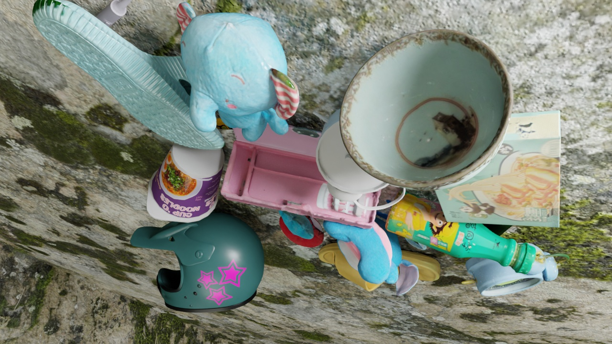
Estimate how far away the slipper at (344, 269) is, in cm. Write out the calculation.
Edges: (319, 258), (440, 271)
True size parallel to the image plane ~ 25.5 cm
Size in pixels = sqrt((440 - 319)**2 + (271 - 258)**2) = 122 px
Focal length ~ 440 px
Depth = focal length * true size / size in pixels = 440 * 25.5 / 122 = 92.0 cm
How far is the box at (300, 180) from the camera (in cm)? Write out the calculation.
Edges: (223, 179), (375, 211)
True size parallel to the image plane ~ 22.0 cm
Size in pixels = sqrt((375 - 223)**2 + (211 - 179)**2) = 155 px
Depth = focal length * true size / size in pixels = 440 * 22.0 / 155 = 62.5 cm
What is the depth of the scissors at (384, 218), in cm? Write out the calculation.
Edges: (378, 211), (424, 250)
True size parallel to the image plane ~ 10.3 cm
Size in pixels = sqrt((424 - 378)**2 + (250 - 211)**2) = 60 px
Depth = focal length * true size / size in pixels = 440 * 10.3 / 60 = 75.5 cm
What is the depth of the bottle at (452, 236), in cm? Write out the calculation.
Edges: (390, 209), (532, 263)
True size parallel to the image plane ~ 22.9 cm
Size in pixels = sqrt((532 - 390)**2 + (263 - 209)**2) = 152 px
Depth = focal length * true size / size in pixels = 440 * 22.9 / 152 = 66.3 cm
